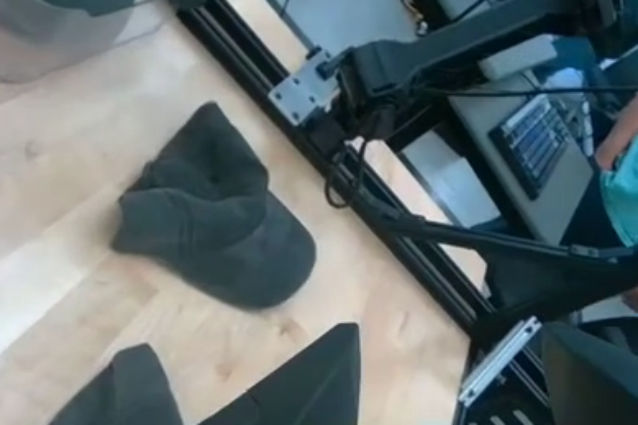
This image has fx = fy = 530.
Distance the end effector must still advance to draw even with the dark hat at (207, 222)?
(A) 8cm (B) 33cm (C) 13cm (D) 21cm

B

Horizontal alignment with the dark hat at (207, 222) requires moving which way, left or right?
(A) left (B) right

A

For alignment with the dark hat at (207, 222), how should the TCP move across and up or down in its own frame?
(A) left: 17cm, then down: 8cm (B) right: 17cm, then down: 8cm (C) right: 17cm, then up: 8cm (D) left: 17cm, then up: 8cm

A

